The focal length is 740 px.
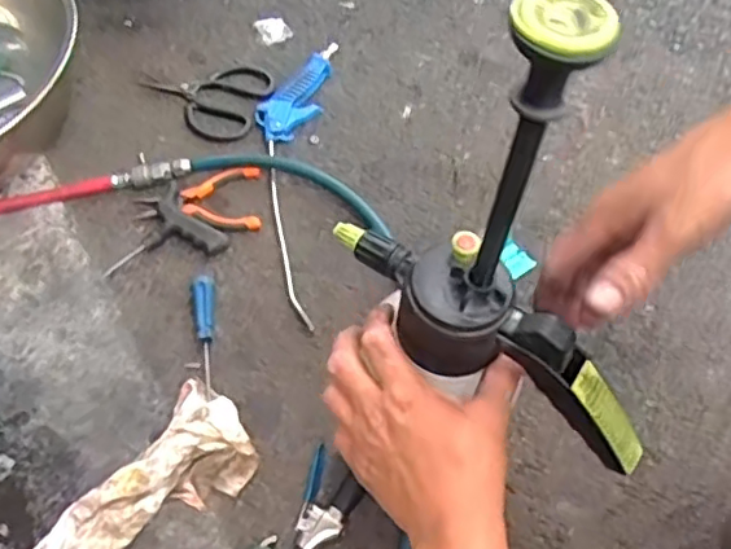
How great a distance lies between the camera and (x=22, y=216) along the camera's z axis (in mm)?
851

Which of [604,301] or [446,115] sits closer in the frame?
[604,301]

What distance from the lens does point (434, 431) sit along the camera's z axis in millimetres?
432

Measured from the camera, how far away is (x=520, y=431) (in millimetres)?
678

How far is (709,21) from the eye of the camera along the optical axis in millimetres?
915

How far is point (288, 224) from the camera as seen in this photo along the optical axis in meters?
0.819

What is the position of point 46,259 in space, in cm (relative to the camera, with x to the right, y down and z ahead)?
(-35.8, -1.7, 82.6)

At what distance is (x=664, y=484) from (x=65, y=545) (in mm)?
517

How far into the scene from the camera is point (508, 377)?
464 millimetres

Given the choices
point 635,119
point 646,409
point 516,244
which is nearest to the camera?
point 646,409

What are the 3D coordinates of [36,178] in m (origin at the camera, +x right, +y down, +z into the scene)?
(-0.396, -0.116, 0.886)

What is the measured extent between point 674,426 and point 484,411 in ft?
1.011

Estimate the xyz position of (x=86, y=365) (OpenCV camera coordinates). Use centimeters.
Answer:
(-28.5, 9.3, 75.0)

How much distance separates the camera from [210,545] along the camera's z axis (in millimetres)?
650

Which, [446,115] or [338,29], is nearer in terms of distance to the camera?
[446,115]

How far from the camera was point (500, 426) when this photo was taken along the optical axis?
438mm

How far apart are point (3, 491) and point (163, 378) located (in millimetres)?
176

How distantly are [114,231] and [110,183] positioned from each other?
57 millimetres

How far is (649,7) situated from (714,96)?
0.513ft

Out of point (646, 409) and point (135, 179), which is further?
point (135, 179)

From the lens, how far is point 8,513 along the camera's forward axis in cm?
68.0

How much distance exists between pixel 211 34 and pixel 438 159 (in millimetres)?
379

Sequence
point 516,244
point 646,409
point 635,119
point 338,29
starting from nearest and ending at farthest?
point 646,409, point 516,244, point 635,119, point 338,29
